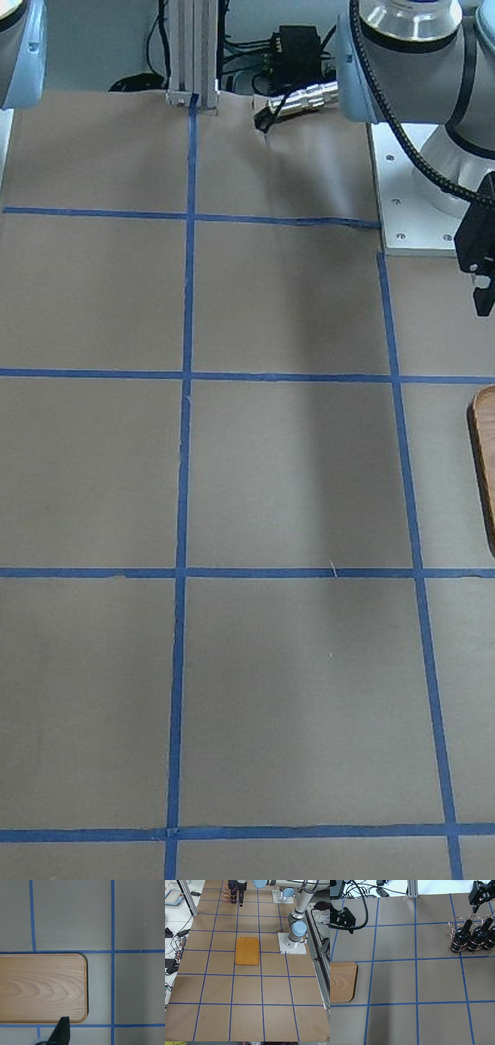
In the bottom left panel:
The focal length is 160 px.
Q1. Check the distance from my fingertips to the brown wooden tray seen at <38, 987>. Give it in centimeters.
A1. I'd put it at 40.7 centimeters.

